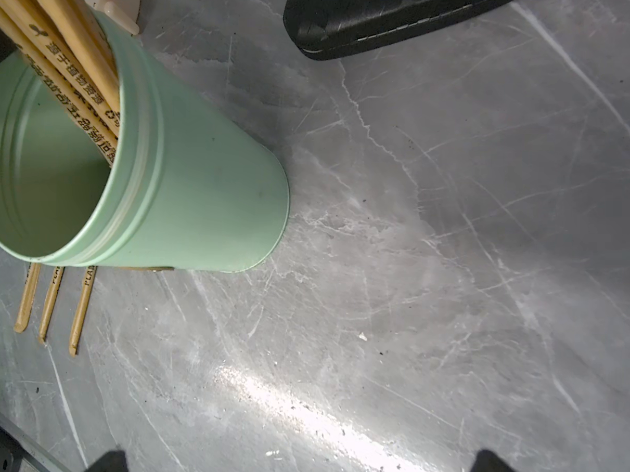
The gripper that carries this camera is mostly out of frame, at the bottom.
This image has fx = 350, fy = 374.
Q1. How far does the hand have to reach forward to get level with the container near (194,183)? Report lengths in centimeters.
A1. Looking down the gripper's axis, the fingertips are behind the container near (194,183) by 10.4 centimeters.

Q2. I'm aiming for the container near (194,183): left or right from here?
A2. Horizontally, the container near (194,183) is offset from the gripper to the left.

